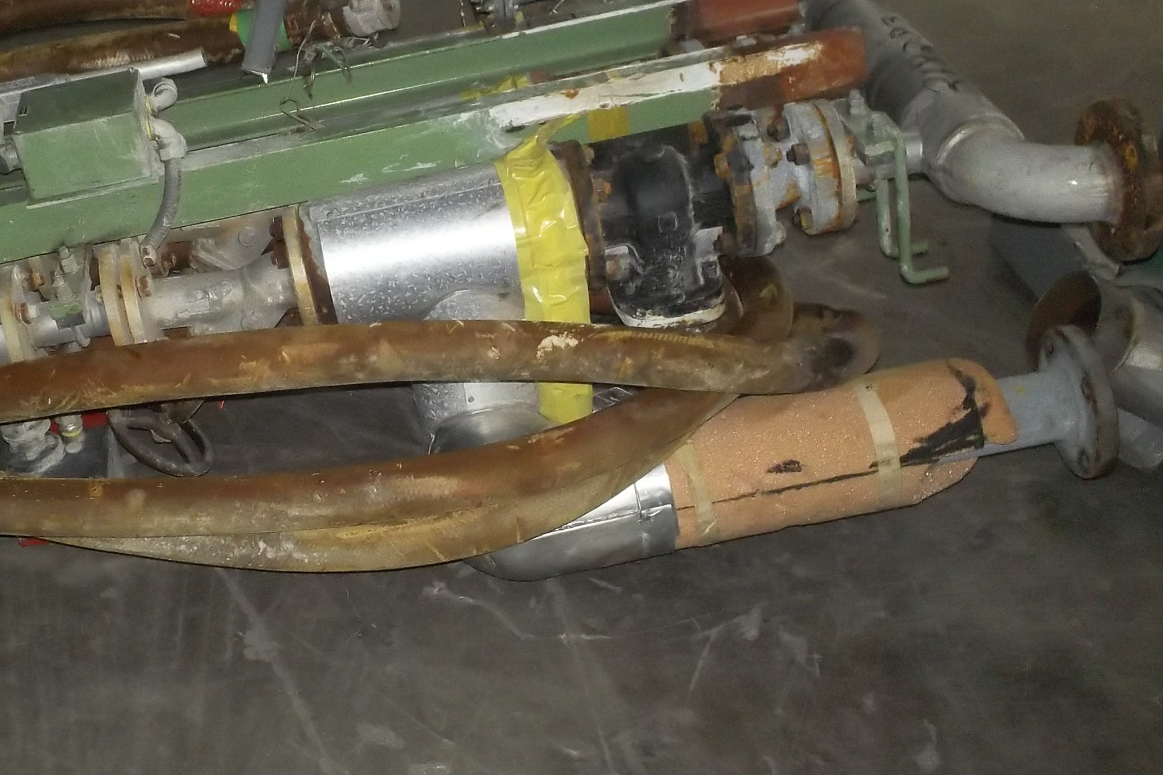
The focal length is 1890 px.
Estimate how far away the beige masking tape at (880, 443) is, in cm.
238.8
